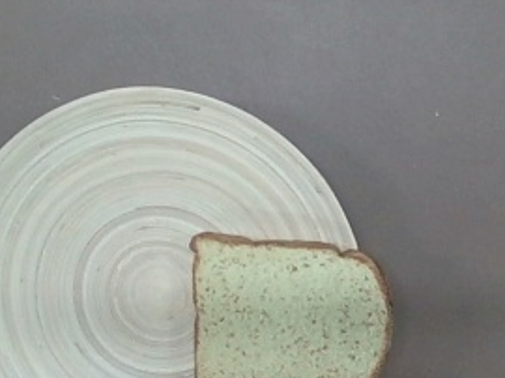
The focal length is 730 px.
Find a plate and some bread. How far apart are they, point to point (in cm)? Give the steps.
Plate: pixel (70, 257), depth ~ 53.8 cm
Bread: pixel (294, 313), depth ~ 50.6 cm
Difference across the image ~ 17.0 cm
Depth difference = 53.8 - 50.6 = 3.2 cm
Distance = sqrt(difference across the image**2 + depth difference**2) = sqrt(17.0**2 + 3.2**2) = 17.3 cm
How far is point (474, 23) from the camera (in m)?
0.522
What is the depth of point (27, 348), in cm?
54.0
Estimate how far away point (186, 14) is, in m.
0.527
